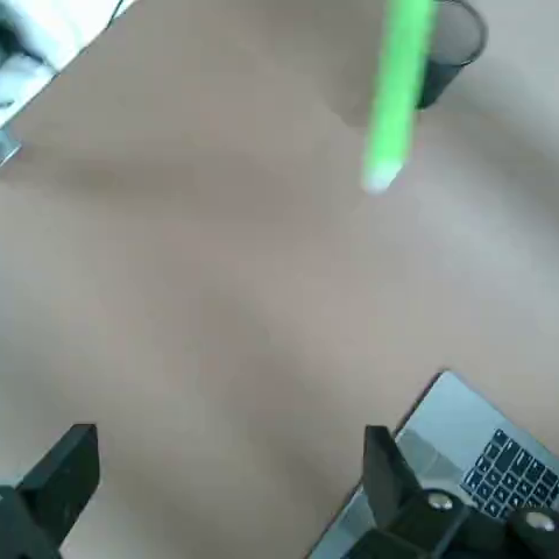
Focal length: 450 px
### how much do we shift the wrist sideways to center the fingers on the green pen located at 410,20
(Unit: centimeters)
right 8.3 cm

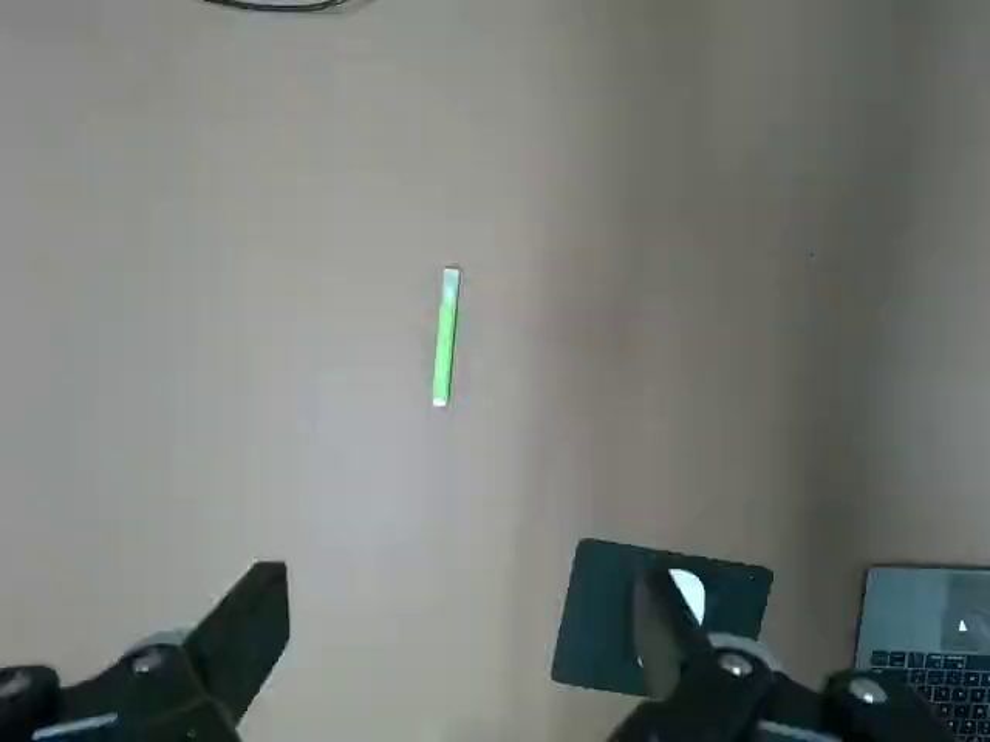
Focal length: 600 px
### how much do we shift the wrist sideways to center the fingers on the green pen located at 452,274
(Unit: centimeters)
left 4.3 cm

